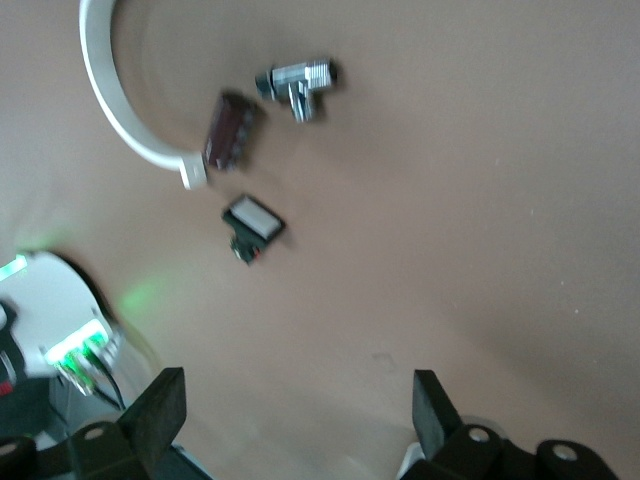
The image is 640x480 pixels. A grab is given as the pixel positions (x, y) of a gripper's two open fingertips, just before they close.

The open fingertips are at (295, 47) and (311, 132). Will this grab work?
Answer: Yes

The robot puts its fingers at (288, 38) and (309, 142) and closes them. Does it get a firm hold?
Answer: Yes

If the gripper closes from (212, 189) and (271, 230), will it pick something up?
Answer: No

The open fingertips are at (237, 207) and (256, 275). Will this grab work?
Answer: No

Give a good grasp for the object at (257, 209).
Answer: [[229, 251], [264, 196]]

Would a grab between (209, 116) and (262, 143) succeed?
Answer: Yes

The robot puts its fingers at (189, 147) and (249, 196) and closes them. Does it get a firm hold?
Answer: No

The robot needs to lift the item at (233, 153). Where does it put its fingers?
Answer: [[203, 106], [268, 158]]

